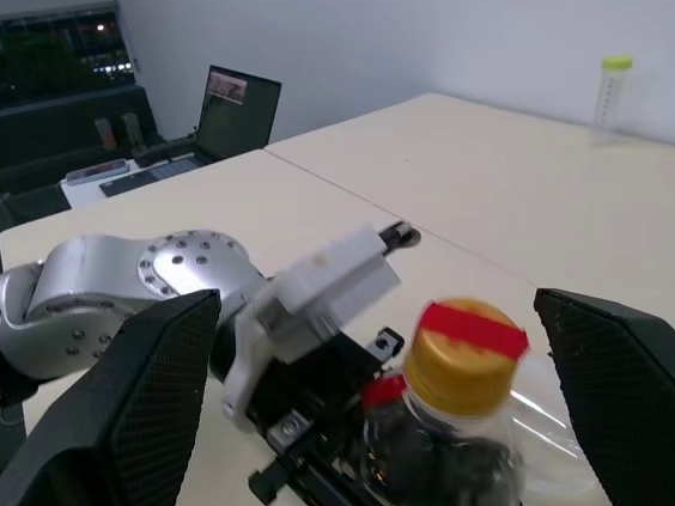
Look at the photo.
The surface at [107, 397] and the surface at [606, 132]: distance? Roughly is fine.
approx. 71cm
is the surface at [149, 373] closer than 9cm to the camera
True or false?
true
Determine whether the surface at [96, 171] is positioned at a distance of less than 50cm from the camera. True or false?
false
Could you estimate how far the surface at [328, 286] is from the camera? Roughly is fine.
approx. 15cm
Tell me: the surface at [310, 158] or the surface at [224, 71], which is nearer the camera?
the surface at [310, 158]
